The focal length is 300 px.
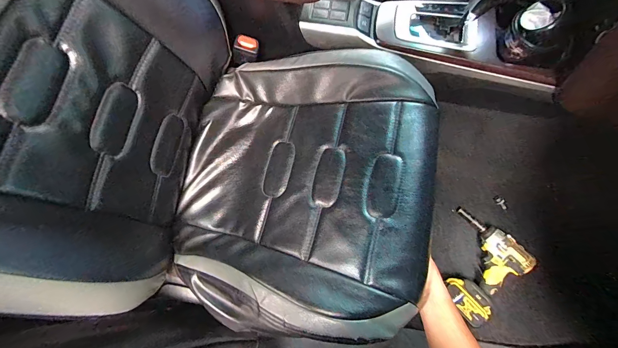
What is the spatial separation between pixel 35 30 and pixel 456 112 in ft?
2.784

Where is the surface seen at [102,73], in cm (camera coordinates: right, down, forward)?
(-30.9, -15.0, 45.0)

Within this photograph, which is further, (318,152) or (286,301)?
(318,152)

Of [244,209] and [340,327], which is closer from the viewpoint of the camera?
[340,327]

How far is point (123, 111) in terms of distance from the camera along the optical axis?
0.479m

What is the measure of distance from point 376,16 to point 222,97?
1.196 feet

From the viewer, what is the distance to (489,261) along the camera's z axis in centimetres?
76.8

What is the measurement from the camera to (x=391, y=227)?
503 millimetres

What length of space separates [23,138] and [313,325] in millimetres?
460

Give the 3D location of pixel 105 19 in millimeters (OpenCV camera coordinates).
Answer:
(-298, -226, 439)

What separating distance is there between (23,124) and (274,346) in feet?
2.144

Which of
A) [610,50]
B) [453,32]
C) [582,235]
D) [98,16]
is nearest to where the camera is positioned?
[98,16]

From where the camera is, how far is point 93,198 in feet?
1.427

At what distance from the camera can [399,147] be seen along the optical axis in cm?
54.5

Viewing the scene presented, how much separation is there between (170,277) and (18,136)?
12.57 inches

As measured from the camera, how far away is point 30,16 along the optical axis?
0.379 meters

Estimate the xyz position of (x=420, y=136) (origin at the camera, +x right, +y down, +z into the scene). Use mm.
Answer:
(205, -70, 552)

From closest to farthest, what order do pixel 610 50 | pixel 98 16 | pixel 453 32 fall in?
pixel 98 16, pixel 610 50, pixel 453 32

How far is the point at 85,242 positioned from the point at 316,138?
40.2 cm

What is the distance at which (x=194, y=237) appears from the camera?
57.7 centimetres

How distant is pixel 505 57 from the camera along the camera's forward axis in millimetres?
597

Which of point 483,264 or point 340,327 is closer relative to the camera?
point 340,327

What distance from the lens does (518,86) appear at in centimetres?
62.3
